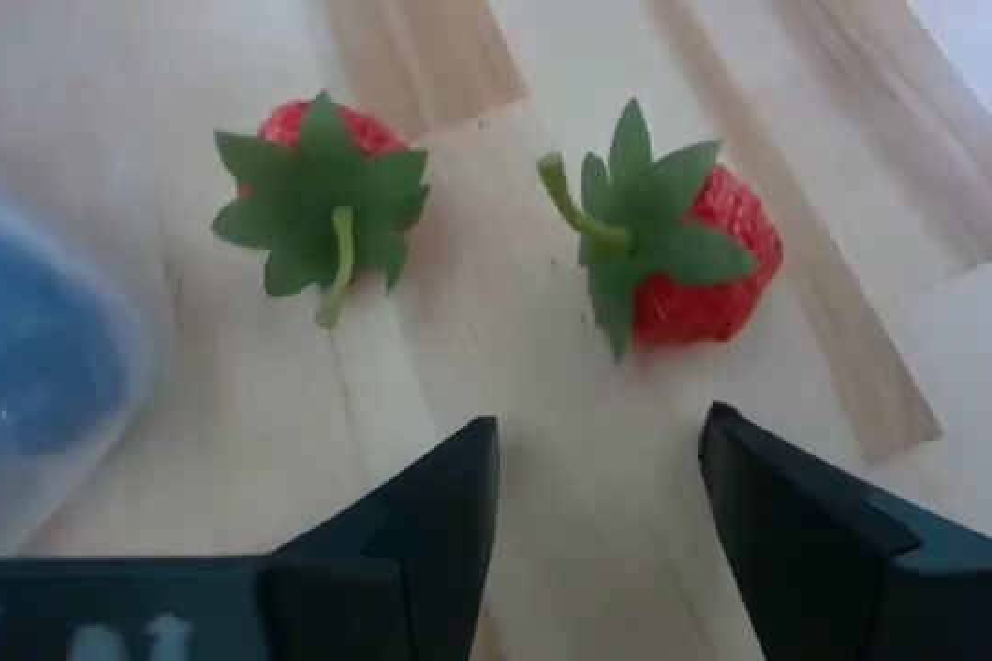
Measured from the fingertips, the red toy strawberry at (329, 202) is 0.06 metres away.
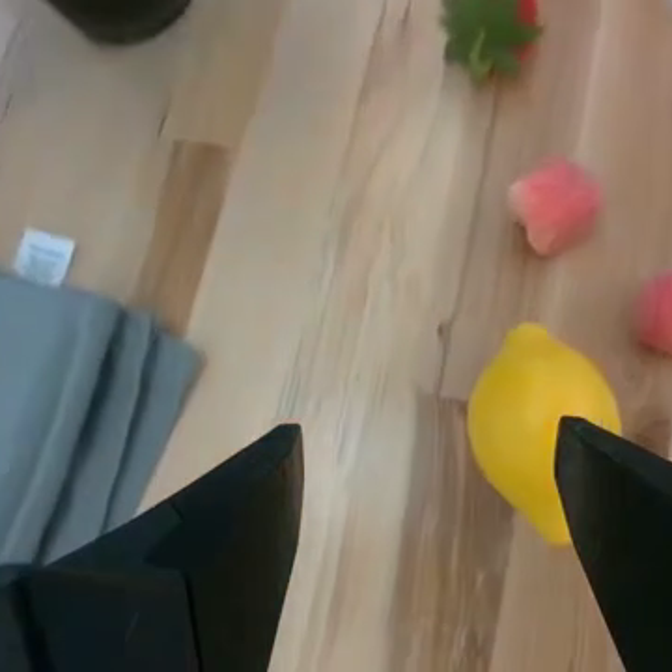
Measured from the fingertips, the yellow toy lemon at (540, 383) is 0.07 metres away.
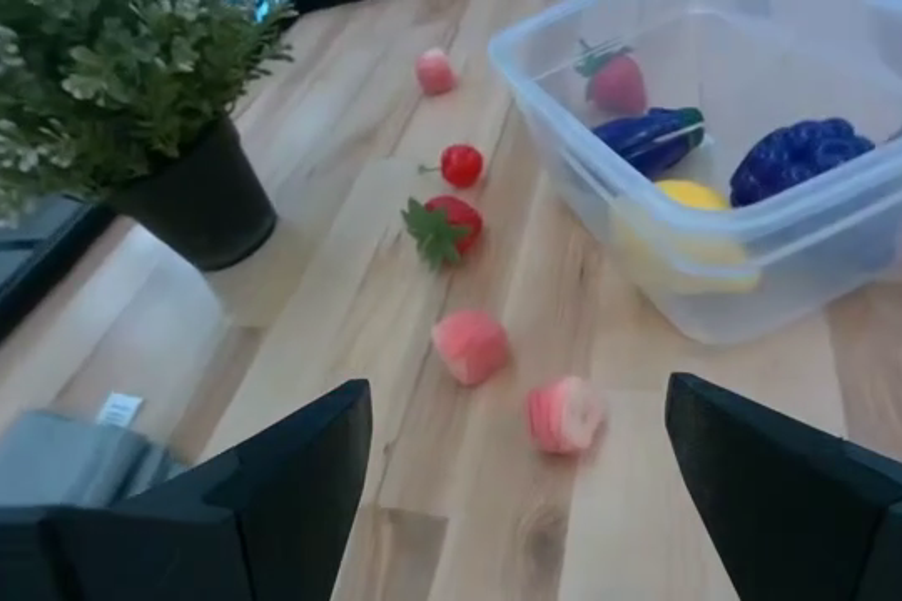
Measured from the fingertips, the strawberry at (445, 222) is 0.17 metres away.
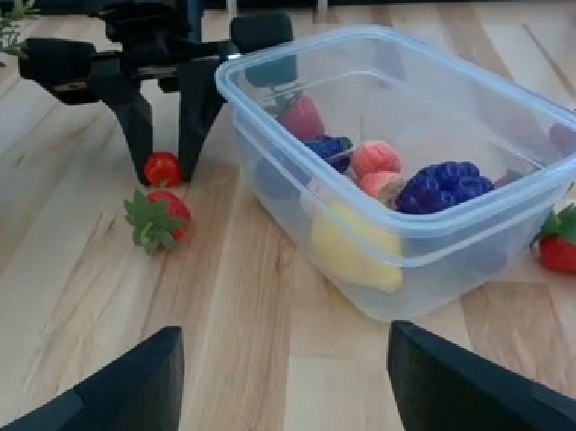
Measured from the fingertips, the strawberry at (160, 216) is 0.19 metres away.
